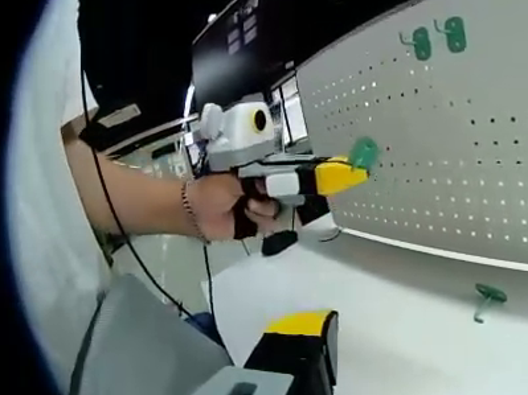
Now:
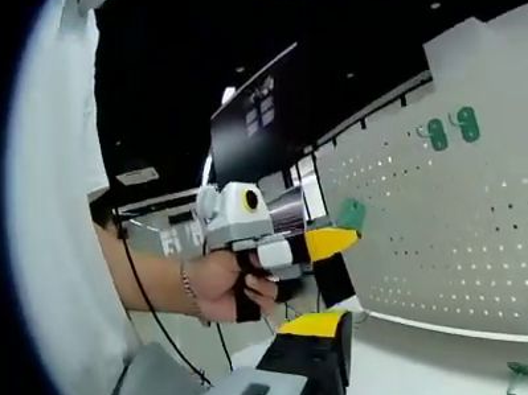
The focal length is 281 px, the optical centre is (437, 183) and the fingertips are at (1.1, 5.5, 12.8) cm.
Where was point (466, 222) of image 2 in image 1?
[447, 138]
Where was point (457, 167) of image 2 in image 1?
[439, 78]
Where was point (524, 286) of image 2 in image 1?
[500, 205]
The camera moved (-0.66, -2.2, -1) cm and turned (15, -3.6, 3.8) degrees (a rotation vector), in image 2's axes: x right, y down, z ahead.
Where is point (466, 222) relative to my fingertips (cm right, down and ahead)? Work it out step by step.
In image 1: (447, 138)
Lens distortion: too large to triangulate
Estimated depth: about 37.5 cm
Right of the camera = (x - centre x) * depth / focal length = (466 - 437) * 37.5 / 281 = 3.9 cm
Down from the camera = (y - centre y) * depth / focal length = (222 - 183) * 37.5 / 281 = 5.2 cm
Offset = (right, down, depth) - fingertips = (3.9, 5.2, 37.5) - (1.1, 5.5, 12.8) = (2.8, -0.3, 24.7) cm
If I closed now, would that point be between the fingertips? no
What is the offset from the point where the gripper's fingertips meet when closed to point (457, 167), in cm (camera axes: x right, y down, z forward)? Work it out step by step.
In image 1: (439, 78)
Lens distortion: too large to triangulate
Estimated depth: about 36.8 cm
Right of the camera: about 2.5 cm
Down from the camera: about -2.2 cm
Offset = (right, down, depth) - fingertips = (2.5, -2.2, 36.8) - (1.1, 5.5, 12.8) = (1.4, -7.7, 24.0) cm
If I closed now, would that point be between the fingertips? no
